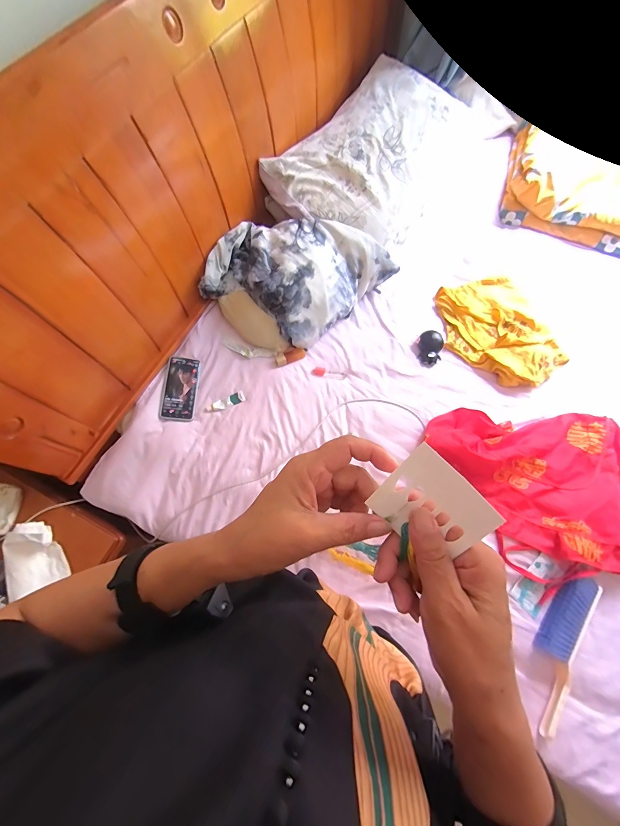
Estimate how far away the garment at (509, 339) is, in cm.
91.6
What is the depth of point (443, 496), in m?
0.218
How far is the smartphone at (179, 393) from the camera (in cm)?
83.1
